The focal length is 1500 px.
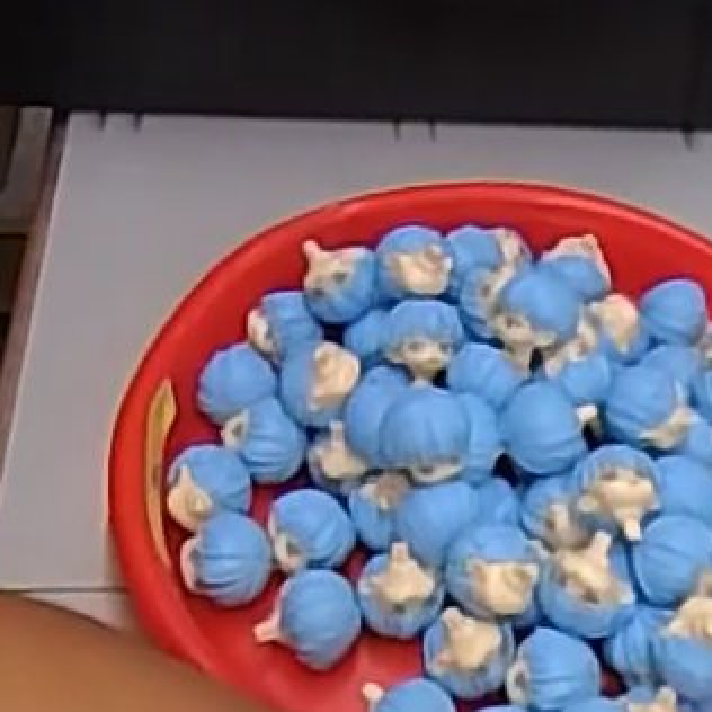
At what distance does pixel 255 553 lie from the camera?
0.481m

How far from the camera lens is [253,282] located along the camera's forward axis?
1.777 feet

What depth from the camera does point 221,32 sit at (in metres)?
0.603

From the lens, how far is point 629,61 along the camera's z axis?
0.613 metres

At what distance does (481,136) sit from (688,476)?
22.5 centimetres

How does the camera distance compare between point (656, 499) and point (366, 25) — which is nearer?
point (656, 499)

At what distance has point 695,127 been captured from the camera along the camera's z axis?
644 mm

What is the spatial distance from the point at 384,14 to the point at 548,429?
0.200 meters

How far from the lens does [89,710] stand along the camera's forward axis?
382mm

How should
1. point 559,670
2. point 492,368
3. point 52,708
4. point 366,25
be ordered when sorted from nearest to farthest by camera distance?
point 52,708 < point 559,670 < point 492,368 < point 366,25

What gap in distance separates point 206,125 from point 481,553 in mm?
275

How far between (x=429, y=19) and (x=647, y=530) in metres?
0.238

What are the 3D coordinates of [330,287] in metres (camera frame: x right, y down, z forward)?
(-0.009, -0.024, 0.529)

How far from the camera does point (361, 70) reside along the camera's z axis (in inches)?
24.47

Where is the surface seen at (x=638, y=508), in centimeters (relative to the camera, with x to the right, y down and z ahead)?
(8.6, 4.6, 45.9)

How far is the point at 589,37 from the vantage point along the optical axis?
599mm

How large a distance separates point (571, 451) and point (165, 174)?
0.257 meters

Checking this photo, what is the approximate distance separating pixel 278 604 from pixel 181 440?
72mm

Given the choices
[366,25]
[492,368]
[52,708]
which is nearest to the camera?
[52,708]

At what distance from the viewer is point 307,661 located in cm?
46.7

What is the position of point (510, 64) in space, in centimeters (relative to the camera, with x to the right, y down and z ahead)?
(6.5, -12.2, 61.7)

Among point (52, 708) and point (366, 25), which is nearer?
point (52, 708)

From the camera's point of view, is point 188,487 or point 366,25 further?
point 366,25
